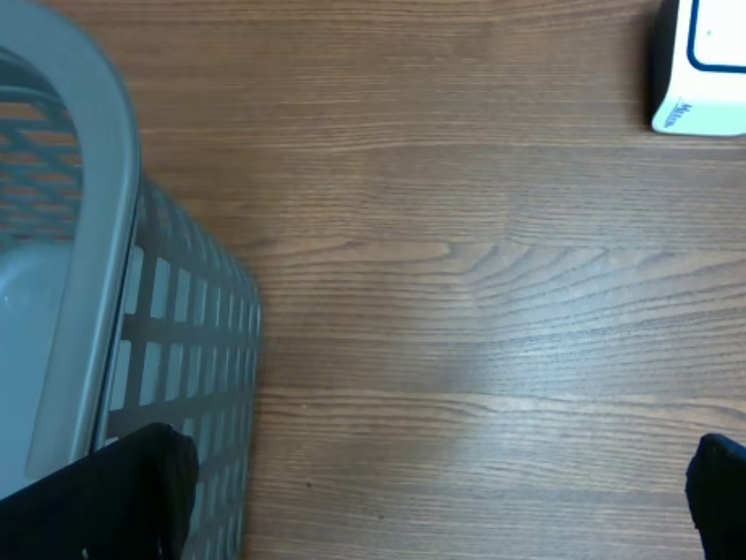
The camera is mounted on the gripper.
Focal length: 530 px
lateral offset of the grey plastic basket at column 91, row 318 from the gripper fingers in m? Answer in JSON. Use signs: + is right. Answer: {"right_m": -0.100}
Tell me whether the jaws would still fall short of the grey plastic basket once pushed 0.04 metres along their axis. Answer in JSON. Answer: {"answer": true}
